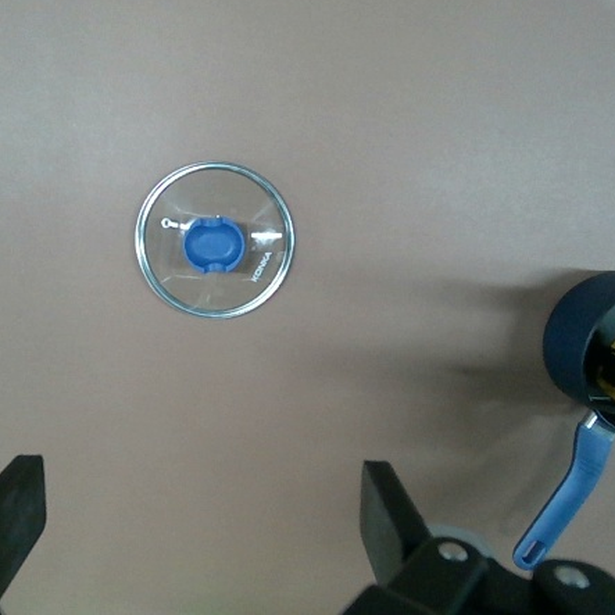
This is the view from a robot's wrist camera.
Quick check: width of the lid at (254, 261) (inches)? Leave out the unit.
7.0
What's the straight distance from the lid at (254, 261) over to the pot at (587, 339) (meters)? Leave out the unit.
0.347
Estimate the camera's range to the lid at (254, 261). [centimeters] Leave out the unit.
59.8
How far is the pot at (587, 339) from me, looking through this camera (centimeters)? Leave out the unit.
53.2
